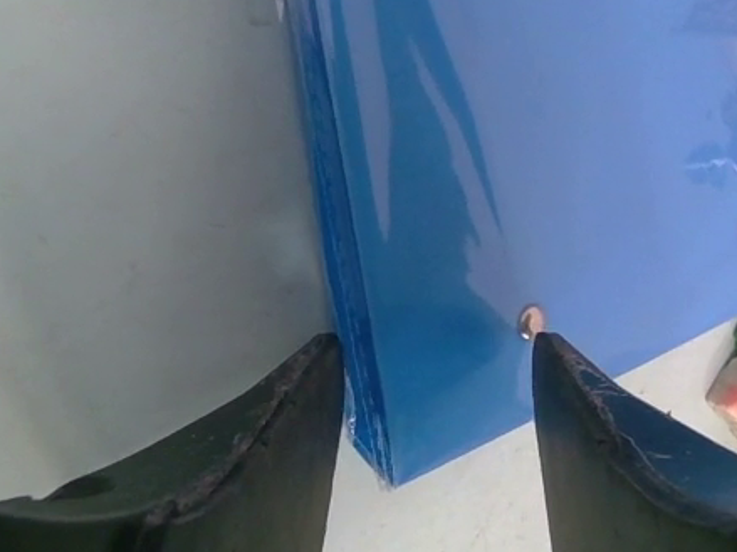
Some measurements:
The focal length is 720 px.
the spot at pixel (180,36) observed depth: 0.125 m
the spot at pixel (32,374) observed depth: 0.126 m
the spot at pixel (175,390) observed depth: 0.139 m
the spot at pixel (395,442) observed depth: 0.146 m
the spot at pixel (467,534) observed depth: 0.190 m
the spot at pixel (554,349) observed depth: 0.127 m
